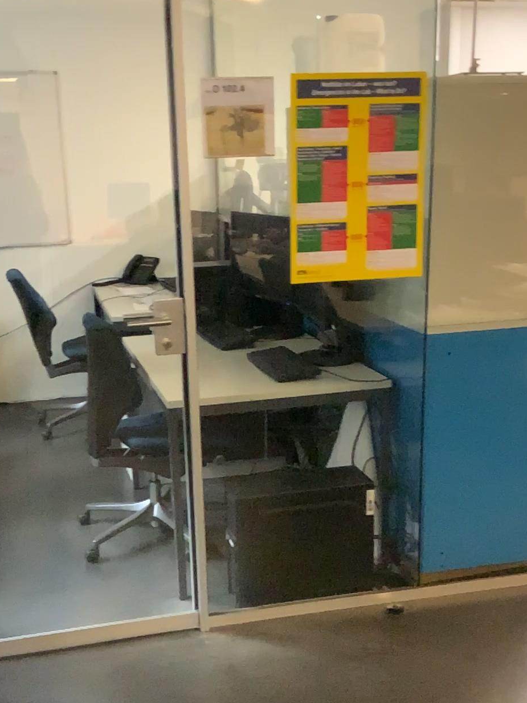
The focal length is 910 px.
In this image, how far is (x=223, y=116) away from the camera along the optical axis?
2.64m

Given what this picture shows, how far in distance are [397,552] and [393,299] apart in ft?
2.90

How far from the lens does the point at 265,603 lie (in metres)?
3.04

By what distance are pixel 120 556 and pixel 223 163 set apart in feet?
5.29

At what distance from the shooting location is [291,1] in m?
2.61

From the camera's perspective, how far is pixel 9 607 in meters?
3.08

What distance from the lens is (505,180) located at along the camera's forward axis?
9.62ft

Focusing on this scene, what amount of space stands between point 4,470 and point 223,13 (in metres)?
2.76

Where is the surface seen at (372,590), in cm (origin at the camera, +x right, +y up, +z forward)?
(38, -82, 309)

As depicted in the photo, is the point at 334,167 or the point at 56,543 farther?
the point at 56,543

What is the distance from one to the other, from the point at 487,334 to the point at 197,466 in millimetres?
1051

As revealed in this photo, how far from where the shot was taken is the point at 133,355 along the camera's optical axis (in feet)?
10.5

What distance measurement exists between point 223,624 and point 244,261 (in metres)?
1.19

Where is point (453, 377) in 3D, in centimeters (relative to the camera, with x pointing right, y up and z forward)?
(63, -9, 304)

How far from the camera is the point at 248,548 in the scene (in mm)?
2990

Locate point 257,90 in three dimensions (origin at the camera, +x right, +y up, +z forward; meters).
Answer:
(-0.02, 0.74, 2.63)

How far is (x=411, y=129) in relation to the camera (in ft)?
9.20

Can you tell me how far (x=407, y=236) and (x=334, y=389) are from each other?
0.61m

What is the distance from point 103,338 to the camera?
3.43 m
